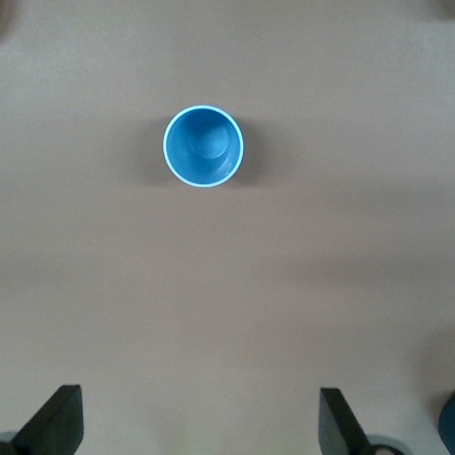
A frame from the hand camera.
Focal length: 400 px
[request] How much does the wrist need to advance for the fingertips to be even with the cup located at (204, 144)? Roughly is fine. Write numbers in words.
[reply] three hundred forty-seven millimetres
[request] Determine the vertical component, in the gripper camera image, of the cup located at (204, 144)'s offset from the gripper's pointing line. Roughly is fine. Write numbers in words.
[reply] one hundred fifty millimetres up
[request] Should the end effector go left or right so it's aligned with the cup located at (204, 144)?
[reply] left
